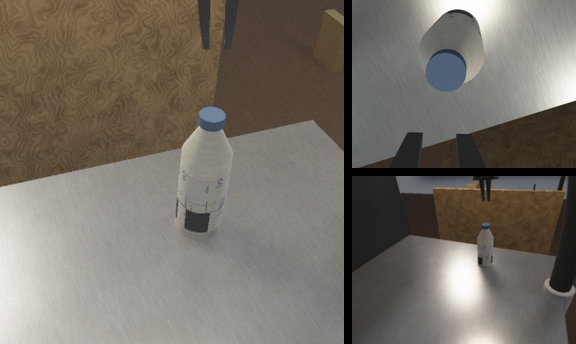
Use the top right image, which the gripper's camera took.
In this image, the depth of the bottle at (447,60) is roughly 18.8 centimetres.
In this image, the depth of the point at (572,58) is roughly 36.8 centimetres.
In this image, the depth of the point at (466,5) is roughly 34.5 centimetres.
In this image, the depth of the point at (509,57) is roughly 36.8 centimetres.
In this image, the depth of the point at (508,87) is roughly 38.4 centimetres.
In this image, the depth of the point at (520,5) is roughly 34.4 centimetres.
